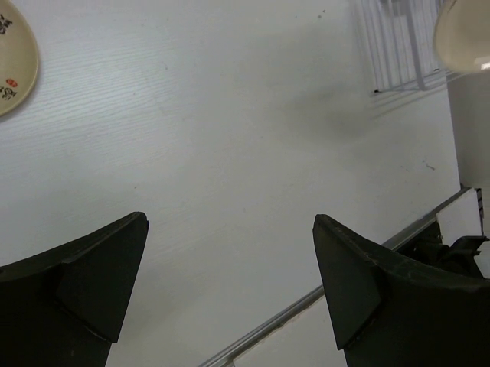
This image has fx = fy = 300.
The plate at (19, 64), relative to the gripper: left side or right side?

Left for the plate at (19, 64).

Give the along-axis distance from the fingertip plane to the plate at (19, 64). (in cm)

The plate at (19, 64): 23.2 cm.

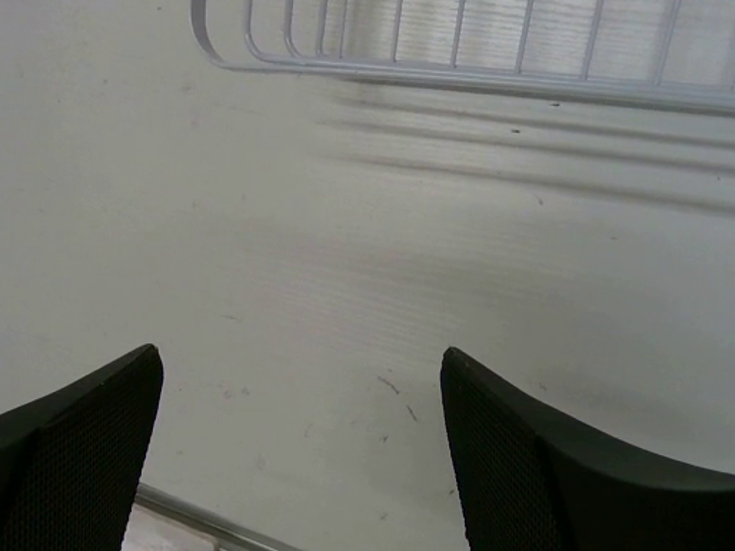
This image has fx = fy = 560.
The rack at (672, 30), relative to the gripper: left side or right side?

Right for the rack at (672, 30).

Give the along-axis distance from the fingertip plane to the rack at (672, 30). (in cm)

The rack at (672, 30): 17.4 cm.

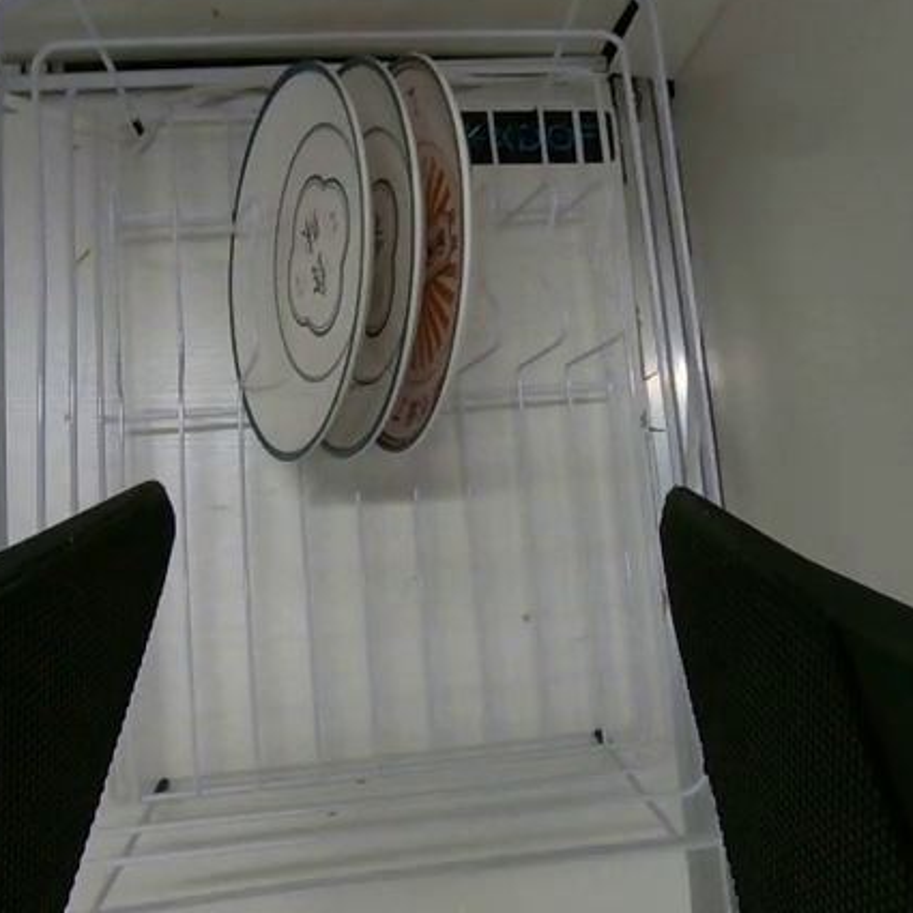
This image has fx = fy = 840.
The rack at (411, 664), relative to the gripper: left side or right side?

Left for the rack.

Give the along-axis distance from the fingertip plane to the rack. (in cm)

The rack: 10.1 cm.

